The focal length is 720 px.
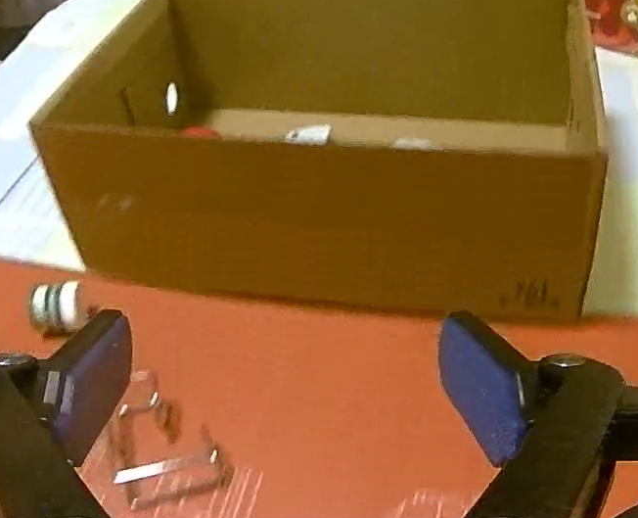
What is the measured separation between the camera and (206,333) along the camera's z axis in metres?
0.456

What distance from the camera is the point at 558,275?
0.397 meters

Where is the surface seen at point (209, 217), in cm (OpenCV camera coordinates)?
(-6.4, -2.4, 42.5)

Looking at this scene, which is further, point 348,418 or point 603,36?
point 603,36

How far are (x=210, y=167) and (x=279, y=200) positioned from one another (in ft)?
0.136

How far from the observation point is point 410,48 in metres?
0.546

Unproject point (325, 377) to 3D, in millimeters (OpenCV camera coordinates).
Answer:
(4, 69, 423)

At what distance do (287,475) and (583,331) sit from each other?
193 millimetres

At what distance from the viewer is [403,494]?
36.3 cm

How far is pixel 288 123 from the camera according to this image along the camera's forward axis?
1.987ft

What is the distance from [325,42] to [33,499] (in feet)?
1.745

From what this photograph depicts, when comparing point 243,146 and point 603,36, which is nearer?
point 243,146

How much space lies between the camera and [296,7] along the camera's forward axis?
1.777 feet

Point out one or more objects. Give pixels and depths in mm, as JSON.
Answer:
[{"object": "small white bottle", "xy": [55, 305], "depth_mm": 446}, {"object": "red mat", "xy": [337, 391], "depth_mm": 415}]

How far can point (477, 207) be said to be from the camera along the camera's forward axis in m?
0.373

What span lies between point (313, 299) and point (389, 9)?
0.229 meters

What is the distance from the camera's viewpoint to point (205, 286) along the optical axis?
0.477m

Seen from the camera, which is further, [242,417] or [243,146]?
[242,417]
